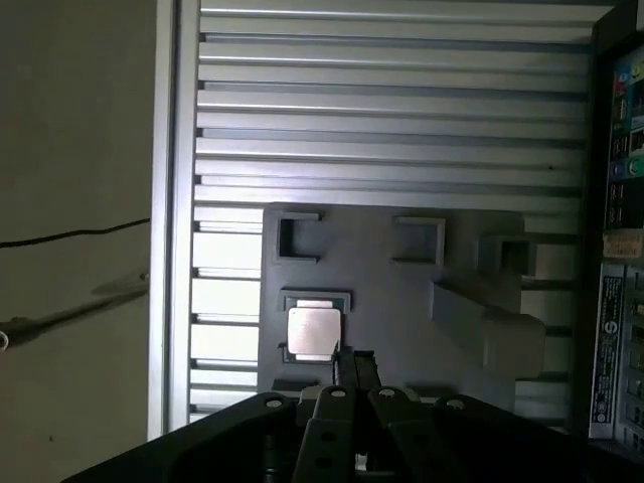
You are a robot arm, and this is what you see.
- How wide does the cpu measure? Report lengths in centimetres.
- 4.3cm
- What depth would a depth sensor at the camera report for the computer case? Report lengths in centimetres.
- 29.8cm
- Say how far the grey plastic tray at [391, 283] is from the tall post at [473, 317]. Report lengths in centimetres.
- 11.3cm
